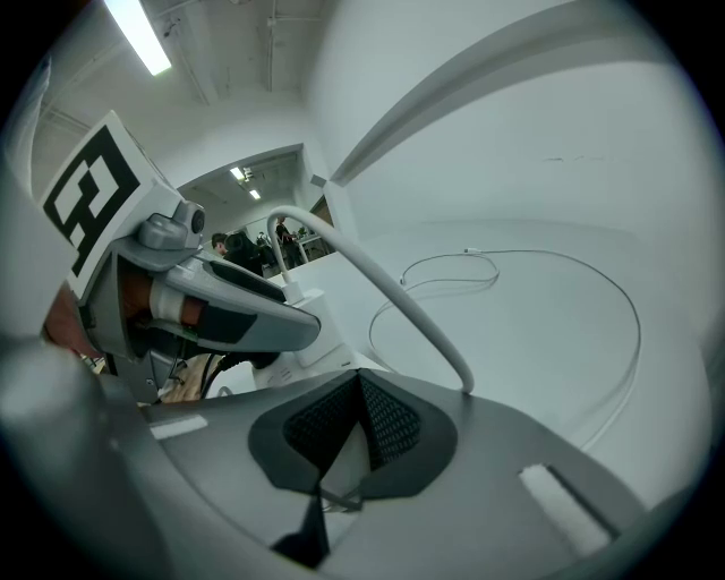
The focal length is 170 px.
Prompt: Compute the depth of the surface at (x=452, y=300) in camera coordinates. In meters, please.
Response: 0.215 m

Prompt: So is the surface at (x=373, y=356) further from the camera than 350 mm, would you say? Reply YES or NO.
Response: NO

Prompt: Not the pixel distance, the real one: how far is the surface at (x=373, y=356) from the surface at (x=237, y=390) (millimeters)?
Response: 169 mm

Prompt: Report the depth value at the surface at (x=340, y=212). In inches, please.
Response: 94.6 in

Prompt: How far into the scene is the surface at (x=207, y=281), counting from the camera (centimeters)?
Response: 7.0 cm

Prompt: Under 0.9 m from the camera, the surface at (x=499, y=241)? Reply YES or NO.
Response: YES

